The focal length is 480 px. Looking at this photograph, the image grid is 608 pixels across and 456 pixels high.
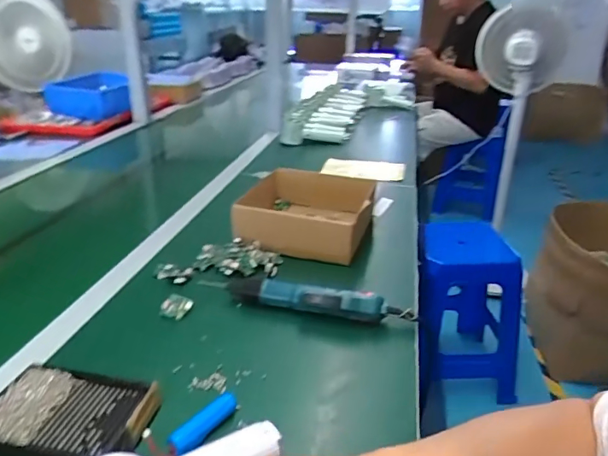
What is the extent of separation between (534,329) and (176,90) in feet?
5.47

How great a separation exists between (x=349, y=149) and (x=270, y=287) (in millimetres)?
834

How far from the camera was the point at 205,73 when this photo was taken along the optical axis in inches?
98.06

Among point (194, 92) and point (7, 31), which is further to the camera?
point (194, 92)

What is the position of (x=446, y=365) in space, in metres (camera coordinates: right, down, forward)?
(0.425, 0.412, 1.423)

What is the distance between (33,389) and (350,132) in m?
1.17

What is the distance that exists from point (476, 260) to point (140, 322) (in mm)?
1031

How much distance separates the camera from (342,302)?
0.58 meters

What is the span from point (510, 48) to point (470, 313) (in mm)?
967

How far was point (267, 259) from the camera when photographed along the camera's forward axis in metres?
0.70

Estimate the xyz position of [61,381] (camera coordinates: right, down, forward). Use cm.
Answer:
(-23.6, 14.9, 47.1)

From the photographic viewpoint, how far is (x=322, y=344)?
575mm

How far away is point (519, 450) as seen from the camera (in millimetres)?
327

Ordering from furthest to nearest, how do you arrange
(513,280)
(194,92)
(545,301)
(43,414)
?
(194,92)
(545,301)
(513,280)
(43,414)

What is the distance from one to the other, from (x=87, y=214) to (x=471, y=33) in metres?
2.06

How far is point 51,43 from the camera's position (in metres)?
1.80

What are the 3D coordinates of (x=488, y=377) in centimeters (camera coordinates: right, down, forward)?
(55.2, 44.5, 142.1)

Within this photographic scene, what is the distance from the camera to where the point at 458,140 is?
107.50 inches

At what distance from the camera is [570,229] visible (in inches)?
72.19

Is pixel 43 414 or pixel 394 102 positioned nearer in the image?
pixel 43 414

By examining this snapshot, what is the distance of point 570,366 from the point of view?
156.4cm

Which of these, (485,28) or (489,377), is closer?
(489,377)

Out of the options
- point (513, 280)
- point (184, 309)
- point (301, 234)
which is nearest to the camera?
point (184, 309)
